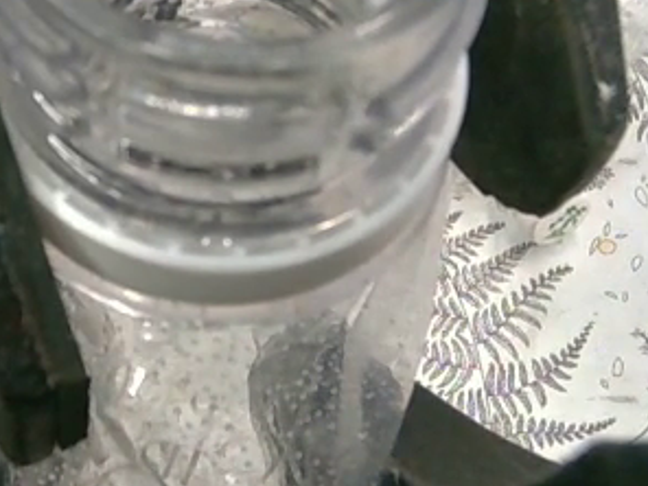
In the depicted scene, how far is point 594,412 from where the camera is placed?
369 mm

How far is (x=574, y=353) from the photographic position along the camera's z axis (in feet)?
1.260

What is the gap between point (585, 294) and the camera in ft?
1.306

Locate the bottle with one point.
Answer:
(226, 178)

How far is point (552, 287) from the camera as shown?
1.321 feet

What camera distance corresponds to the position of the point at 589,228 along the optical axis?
0.416m
